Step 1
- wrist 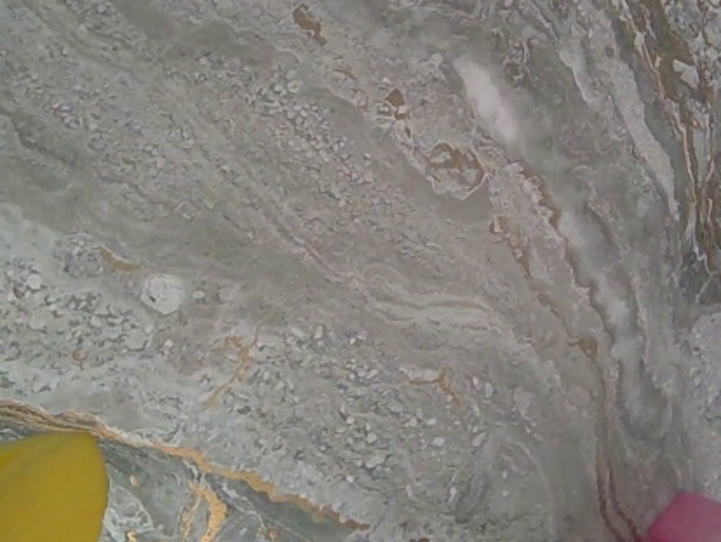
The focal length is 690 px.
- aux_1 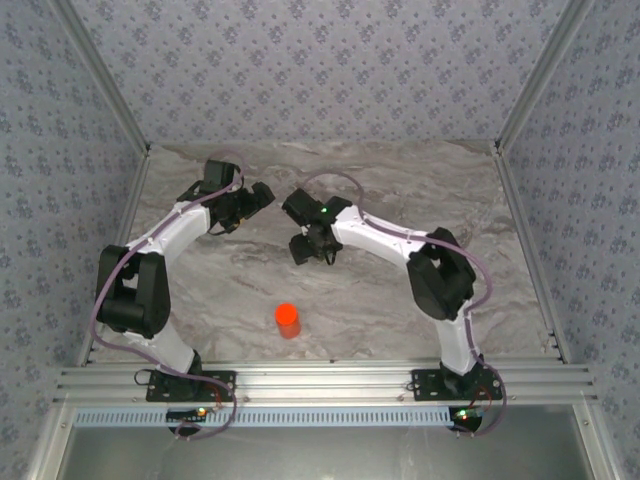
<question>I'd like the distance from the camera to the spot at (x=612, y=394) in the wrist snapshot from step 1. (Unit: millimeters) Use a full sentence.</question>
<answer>The distance between the camera and the spot at (x=612, y=394) in the wrist snapshot from step 1 comes out to 256 millimetres.</answer>
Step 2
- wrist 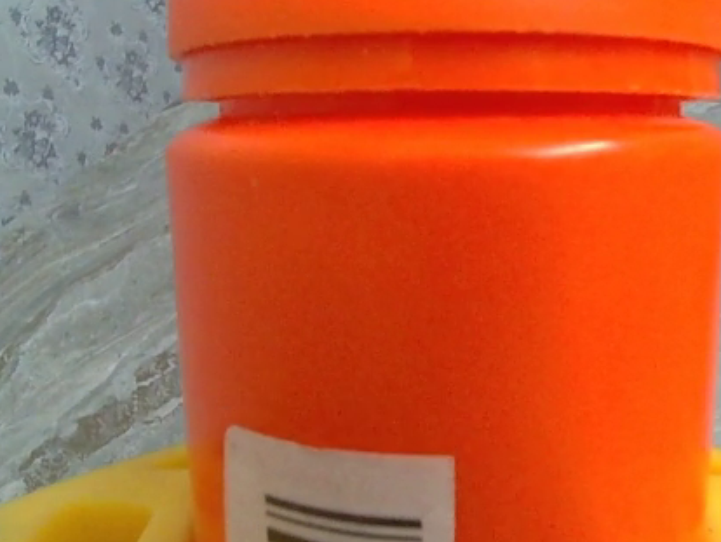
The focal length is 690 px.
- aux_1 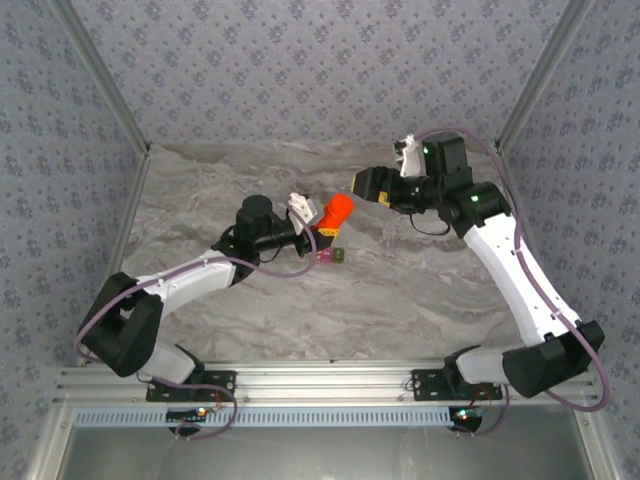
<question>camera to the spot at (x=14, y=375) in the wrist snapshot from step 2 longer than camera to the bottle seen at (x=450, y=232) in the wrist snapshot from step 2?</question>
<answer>yep</answer>
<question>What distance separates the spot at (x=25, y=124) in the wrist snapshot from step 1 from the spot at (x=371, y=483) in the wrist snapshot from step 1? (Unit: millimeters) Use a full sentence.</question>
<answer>The spot at (x=25, y=124) in the wrist snapshot from step 1 and the spot at (x=371, y=483) in the wrist snapshot from step 1 sit about 138 millimetres from each other.</answer>
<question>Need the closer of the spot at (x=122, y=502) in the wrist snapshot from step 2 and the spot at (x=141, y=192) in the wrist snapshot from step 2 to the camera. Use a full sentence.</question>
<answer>In the depth comparison of the spot at (x=122, y=502) in the wrist snapshot from step 2 and the spot at (x=141, y=192) in the wrist snapshot from step 2, the closer one is the spot at (x=122, y=502) in the wrist snapshot from step 2.</answer>
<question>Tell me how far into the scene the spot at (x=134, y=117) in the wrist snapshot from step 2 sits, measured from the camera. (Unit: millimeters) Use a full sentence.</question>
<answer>The spot at (x=134, y=117) in the wrist snapshot from step 2 lies at roughly 664 millimetres from the camera.</answer>
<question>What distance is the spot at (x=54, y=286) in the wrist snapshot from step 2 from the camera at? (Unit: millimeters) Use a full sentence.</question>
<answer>The z-distance from the camera to the spot at (x=54, y=286) in the wrist snapshot from step 2 is 486 millimetres.</answer>
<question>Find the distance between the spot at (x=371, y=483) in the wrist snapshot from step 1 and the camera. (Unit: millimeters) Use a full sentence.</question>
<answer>In camera coordinates, the spot at (x=371, y=483) in the wrist snapshot from step 1 has a depth of 216 millimetres.</answer>
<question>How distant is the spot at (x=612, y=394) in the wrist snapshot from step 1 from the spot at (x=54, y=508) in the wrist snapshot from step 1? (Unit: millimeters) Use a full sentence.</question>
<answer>A straight line from the spot at (x=54, y=508) in the wrist snapshot from step 1 to the spot at (x=612, y=394) in the wrist snapshot from step 1 would be 214 millimetres long.</answer>
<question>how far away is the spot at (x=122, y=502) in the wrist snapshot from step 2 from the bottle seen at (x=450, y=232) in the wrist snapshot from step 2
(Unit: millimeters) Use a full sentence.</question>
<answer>From the bottle seen at (x=450, y=232) in the wrist snapshot from step 2 to the spot at (x=122, y=502) in the wrist snapshot from step 2 it is 50 millimetres.</answer>
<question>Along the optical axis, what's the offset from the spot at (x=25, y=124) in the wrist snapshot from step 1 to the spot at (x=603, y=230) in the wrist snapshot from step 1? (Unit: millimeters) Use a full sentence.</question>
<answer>The difference in camera distance, the spot at (x=603, y=230) in the wrist snapshot from step 1 minus the spot at (x=25, y=124) in the wrist snapshot from step 1, is 80 millimetres.</answer>
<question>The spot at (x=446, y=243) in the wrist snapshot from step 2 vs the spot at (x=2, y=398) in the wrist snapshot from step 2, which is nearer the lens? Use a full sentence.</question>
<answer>Looking at the spot at (x=446, y=243) in the wrist snapshot from step 2 and the spot at (x=2, y=398) in the wrist snapshot from step 2, what sits nearer the lens is the spot at (x=446, y=243) in the wrist snapshot from step 2.</answer>
